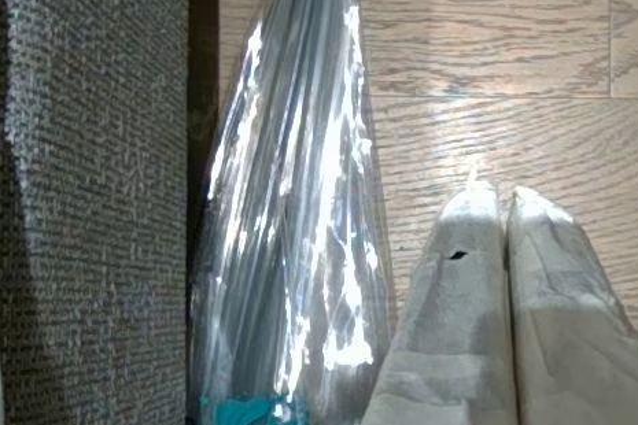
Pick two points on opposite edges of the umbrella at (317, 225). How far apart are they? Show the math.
Actual size: about 11.2 cm
Edges: (204, 223), (383, 227)
Apparent size = sqrt((383 - 204)^2 + (227 - 223)^2) = 179 px
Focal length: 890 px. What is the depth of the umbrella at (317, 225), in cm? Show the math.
Depth = focal length * actual size / apparent size = 890 * 11.2 / 179 = 55.7 cm
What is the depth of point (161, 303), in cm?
42.5
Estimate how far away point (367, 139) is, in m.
0.570
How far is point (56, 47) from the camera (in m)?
0.309
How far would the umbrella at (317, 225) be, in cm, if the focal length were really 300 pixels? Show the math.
Depth = focal length * actual size / apparent size = 300 * 11.2 / 179 = 18.8 cm
